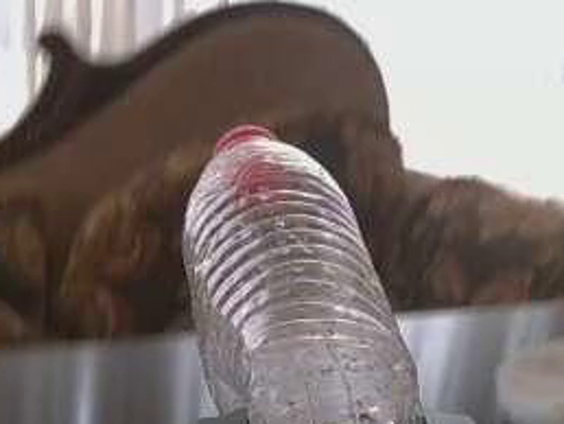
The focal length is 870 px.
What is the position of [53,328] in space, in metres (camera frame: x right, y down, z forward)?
(-0.394, 0.202, 1.490)

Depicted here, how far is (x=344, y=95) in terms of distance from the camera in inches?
74.61

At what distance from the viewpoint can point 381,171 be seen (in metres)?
1.723

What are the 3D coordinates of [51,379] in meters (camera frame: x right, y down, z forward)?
(-0.135, 0.098, 0.503)

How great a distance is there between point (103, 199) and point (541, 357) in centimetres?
121.2

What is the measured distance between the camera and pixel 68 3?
224.4 centimetres

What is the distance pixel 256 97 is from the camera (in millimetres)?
1800

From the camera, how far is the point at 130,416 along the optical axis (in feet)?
1.534

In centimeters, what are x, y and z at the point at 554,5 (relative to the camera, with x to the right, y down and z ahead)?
(94.4, -71.6, 298.9)

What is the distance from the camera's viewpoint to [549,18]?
2.990 meters

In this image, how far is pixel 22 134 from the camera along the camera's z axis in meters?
1.679

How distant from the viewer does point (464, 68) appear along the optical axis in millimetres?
2868

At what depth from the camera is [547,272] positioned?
4.547ft
